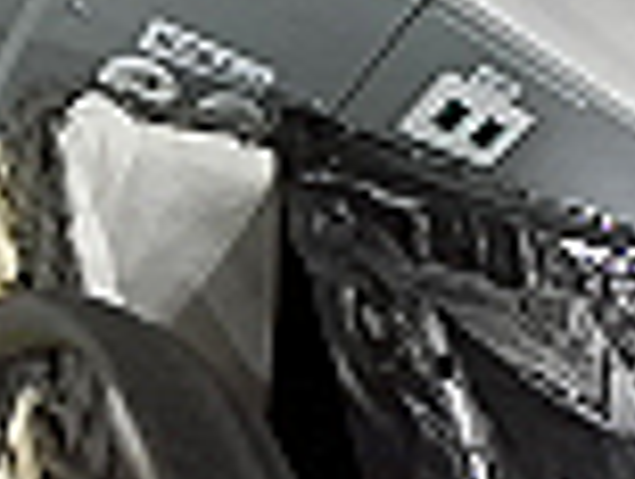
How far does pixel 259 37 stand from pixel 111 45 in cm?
5.5

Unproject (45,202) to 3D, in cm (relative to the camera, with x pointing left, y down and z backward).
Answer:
(6.0, -0.8, -16.3)

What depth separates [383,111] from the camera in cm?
33.0

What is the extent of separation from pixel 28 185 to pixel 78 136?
0.067 feet

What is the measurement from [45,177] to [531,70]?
24.6 centimetres

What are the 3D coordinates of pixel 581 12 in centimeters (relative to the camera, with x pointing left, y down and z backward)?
(-14.3, -12.3, -40.2)

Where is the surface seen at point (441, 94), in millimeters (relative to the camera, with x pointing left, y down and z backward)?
(-56, -65, -333)

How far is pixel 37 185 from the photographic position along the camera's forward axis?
16.6 cm

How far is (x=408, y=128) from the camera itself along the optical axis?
0.34 meters

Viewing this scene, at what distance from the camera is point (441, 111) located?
340mm

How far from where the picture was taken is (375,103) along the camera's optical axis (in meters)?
0.32

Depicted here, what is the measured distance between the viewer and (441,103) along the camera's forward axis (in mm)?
336

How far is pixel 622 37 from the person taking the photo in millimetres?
427

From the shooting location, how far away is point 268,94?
11.90 inches

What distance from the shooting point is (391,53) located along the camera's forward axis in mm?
309
